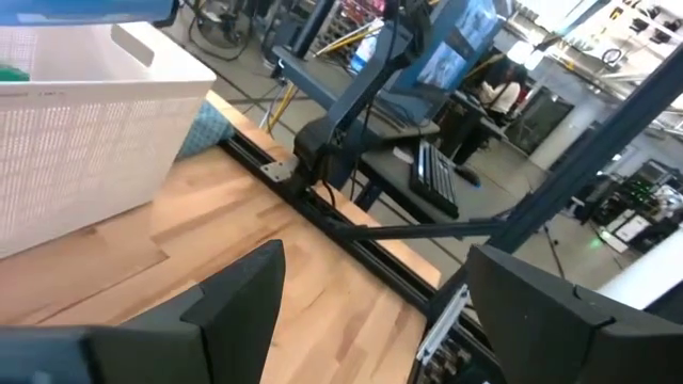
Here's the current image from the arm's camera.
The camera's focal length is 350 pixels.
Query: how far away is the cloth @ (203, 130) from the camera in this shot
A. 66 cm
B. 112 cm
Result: A.
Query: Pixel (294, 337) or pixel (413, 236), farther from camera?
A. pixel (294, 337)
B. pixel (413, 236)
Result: B.
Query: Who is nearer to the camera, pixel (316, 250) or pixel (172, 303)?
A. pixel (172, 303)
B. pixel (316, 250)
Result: A.
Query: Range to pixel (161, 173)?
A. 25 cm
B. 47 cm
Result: B.
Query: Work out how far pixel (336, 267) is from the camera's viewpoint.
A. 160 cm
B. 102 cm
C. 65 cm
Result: C.
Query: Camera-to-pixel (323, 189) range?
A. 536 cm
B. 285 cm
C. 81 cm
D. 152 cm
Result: C.
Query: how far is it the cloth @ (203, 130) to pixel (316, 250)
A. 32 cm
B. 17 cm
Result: A.
